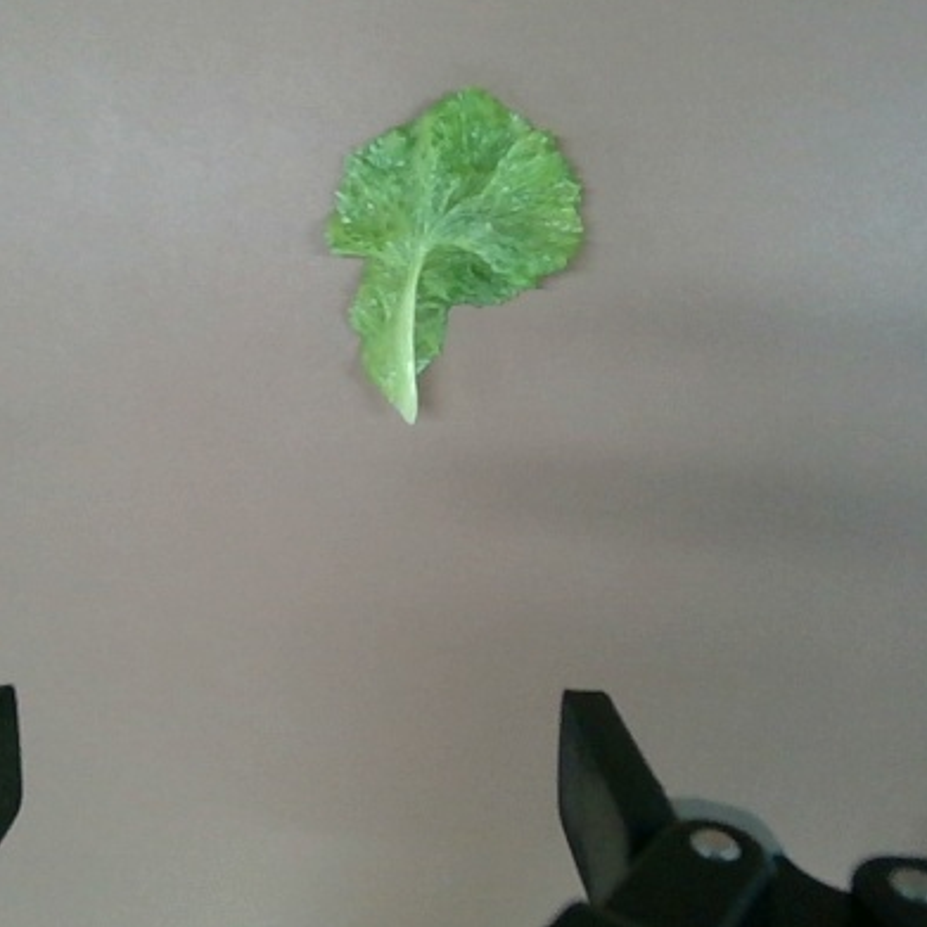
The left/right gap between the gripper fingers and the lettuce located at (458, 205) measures 0.068 m right.
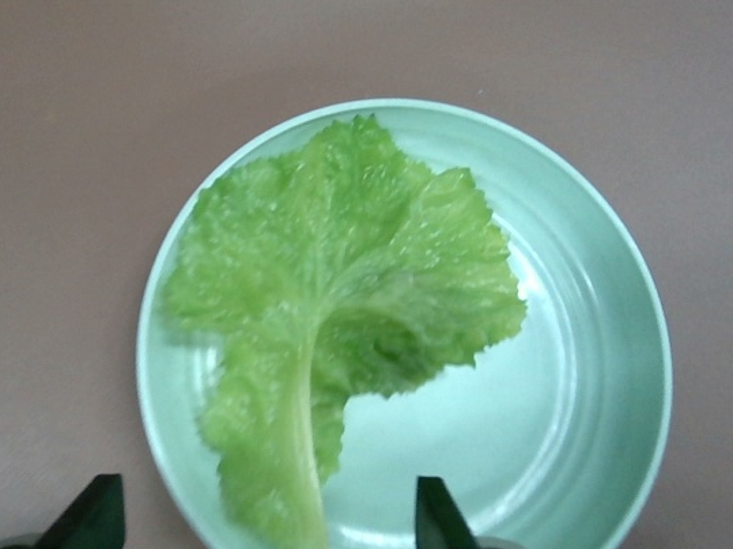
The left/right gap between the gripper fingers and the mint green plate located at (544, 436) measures 0.108 m right.
